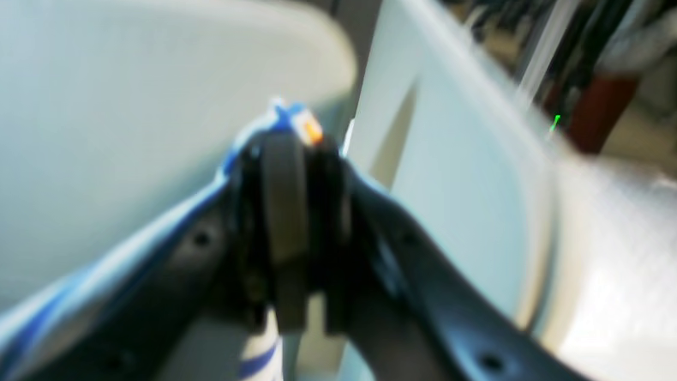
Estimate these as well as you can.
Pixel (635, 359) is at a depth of 818 mm.
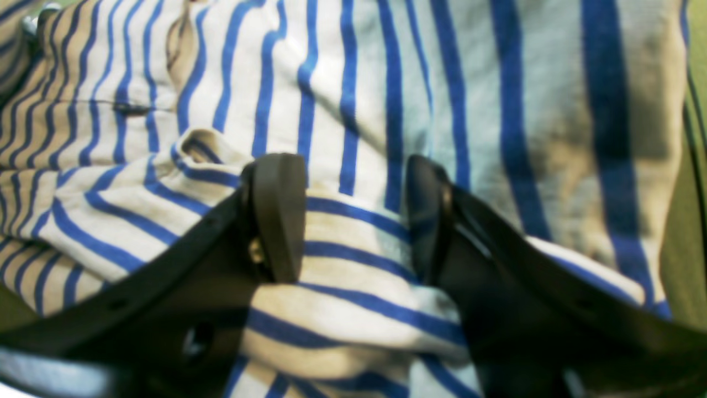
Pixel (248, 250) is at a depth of 89 mm.
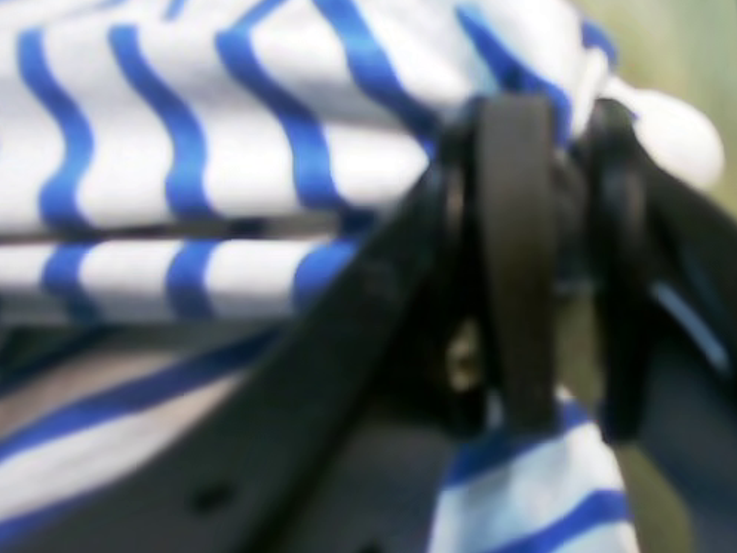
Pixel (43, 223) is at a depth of 154 mm.
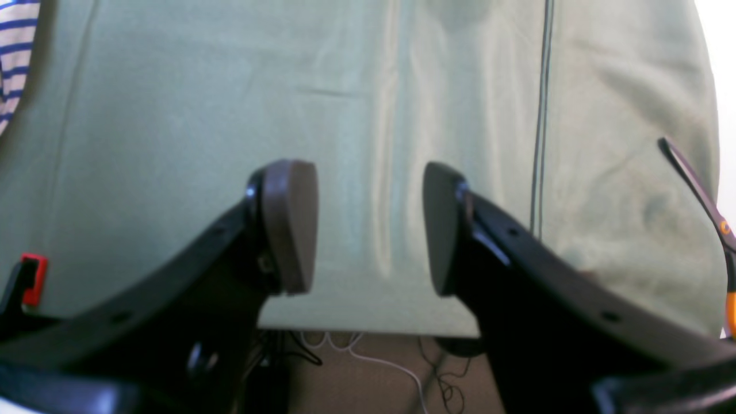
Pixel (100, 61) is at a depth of 233 mm.
